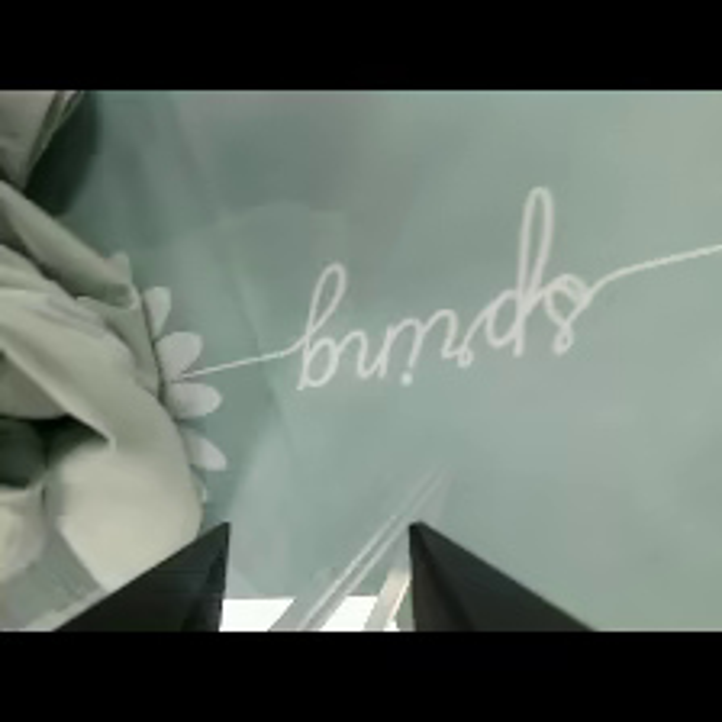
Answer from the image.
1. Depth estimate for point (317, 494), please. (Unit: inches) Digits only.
11
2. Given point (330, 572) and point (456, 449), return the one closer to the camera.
point (456, 449)
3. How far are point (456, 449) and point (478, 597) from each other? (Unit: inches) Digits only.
4
